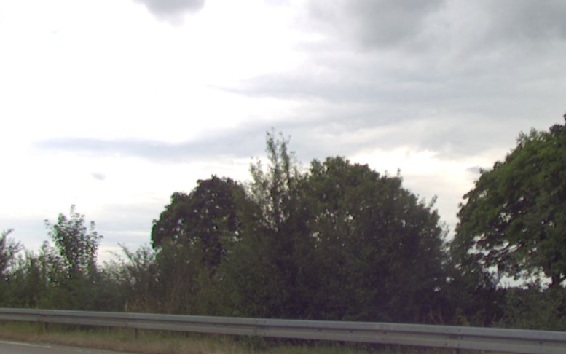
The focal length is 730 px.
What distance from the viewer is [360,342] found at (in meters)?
11.3

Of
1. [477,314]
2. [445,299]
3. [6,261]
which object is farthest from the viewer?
[6,261]

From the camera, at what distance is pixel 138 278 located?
63.5 feet

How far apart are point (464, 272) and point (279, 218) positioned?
431 cm

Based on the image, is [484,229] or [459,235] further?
[484,229]

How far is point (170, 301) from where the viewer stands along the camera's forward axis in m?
18.0

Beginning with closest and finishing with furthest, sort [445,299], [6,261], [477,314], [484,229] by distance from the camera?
[445,299], [477,314], [6,261], [484,229]

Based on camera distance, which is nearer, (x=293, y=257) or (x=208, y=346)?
(x=208, y=346)

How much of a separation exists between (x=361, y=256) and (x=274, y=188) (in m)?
3.30

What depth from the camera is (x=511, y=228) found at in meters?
32.8

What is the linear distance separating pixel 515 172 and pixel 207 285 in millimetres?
20112

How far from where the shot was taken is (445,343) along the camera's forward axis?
10135 millimetres

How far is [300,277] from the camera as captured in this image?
15.6 meters

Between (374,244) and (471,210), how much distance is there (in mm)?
23617

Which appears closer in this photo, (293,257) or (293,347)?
(293,347)

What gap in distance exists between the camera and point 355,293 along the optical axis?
1337cm

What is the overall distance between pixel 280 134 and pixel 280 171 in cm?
87

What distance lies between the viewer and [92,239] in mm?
22362

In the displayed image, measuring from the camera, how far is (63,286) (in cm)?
2140

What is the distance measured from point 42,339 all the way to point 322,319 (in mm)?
7322

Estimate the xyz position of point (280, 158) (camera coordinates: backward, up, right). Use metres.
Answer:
(-16.33, 0.38, -0.04)

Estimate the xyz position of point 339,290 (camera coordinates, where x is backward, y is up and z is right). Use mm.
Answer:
(-13572, -2082, 1086)

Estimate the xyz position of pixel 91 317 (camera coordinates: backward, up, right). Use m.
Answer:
(-16.71, -3.14, -4.40)
